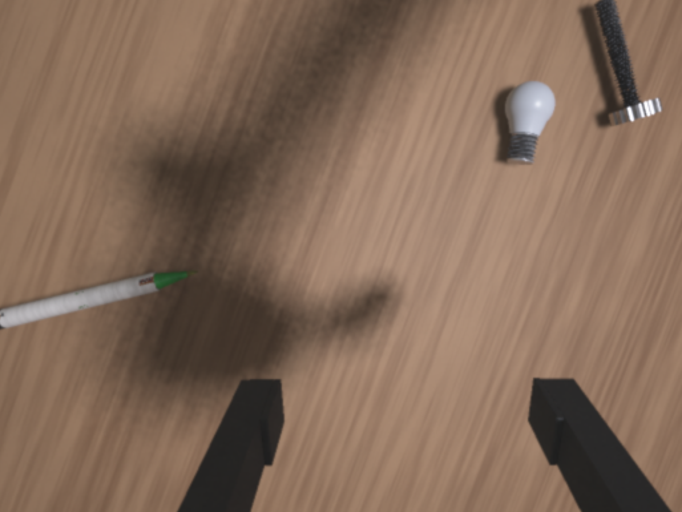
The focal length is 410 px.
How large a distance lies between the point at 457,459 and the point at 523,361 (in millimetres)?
80

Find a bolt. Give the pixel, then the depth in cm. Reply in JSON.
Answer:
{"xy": [621, 65], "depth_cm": 23.9}

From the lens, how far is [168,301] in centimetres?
26.2

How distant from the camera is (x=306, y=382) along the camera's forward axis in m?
0.271

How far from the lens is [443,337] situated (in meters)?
0.271

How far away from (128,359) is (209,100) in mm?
165

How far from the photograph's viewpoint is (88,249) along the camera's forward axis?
257 mm

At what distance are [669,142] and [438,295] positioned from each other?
0.192 meters

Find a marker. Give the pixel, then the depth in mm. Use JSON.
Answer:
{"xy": [77, 301], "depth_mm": 248}

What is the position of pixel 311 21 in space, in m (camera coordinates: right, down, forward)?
(-0.017, -0.143, 0.246)

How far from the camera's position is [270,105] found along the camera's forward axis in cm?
25.1

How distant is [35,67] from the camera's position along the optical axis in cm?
24.4

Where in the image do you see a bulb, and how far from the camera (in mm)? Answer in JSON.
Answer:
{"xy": [527, 119], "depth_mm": 234}

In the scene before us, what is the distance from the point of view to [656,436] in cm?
28.6

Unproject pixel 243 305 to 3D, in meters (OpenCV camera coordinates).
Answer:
(-0.060, 0.030, 0.264)

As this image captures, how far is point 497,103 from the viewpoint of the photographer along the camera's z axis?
0.256m
